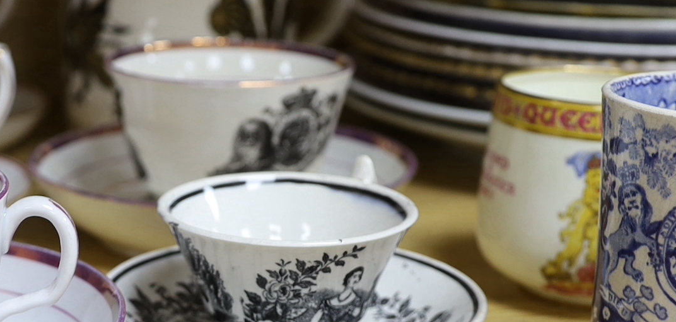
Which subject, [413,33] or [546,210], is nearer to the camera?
[546,210]

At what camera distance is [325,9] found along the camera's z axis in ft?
3.18

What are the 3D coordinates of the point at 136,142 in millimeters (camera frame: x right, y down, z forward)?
(-121, -11, 706)

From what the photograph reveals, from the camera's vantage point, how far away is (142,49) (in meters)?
0.75

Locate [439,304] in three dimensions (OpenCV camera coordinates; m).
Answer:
(0.05, 0.07, 0.59)

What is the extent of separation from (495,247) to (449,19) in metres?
0.21

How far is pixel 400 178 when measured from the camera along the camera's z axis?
2.35 feet

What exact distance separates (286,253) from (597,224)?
18 cm

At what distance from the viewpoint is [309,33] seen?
3.18 ft

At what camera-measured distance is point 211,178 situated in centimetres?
60

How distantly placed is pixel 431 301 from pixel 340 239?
0.33 feet

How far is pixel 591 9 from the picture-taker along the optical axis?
2.49 ft

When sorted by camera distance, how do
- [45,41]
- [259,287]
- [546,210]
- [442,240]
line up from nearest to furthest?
[259,287] → [546,210] → [442,240] → [45,41]

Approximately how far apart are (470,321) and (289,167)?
192mm

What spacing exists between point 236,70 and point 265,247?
0.95 ft

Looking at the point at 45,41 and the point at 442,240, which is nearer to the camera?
the point at 442,240

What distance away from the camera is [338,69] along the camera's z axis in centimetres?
73

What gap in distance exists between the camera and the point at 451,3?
0.80 metres

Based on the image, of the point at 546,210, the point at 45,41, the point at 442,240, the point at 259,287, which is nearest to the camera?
the point at 259,287

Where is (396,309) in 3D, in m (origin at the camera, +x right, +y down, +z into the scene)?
(0.03, 0.08, 0.60)

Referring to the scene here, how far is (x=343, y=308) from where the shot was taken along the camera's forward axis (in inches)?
21.1

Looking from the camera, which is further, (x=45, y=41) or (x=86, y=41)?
(x=45, y=41)

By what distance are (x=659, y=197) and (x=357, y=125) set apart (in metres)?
0.59
